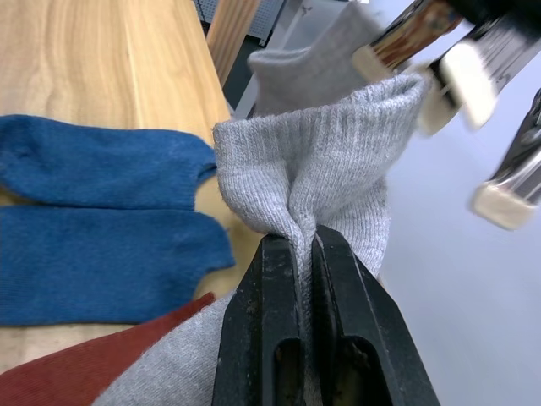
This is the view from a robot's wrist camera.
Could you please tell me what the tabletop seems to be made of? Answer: Light-coloured wood
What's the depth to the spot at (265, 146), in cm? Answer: Approx. 10.0 centimetres
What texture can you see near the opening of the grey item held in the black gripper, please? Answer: Ribbed knit
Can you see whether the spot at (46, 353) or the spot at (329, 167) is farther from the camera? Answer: The spot at (46, 353)
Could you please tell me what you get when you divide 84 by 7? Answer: 12
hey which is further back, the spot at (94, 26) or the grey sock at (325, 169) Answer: The spot at (94, 26)
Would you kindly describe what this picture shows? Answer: A black gripper is holding a grey sock near a wooden table, with two blue socks and some reddish fabric lying nearby.
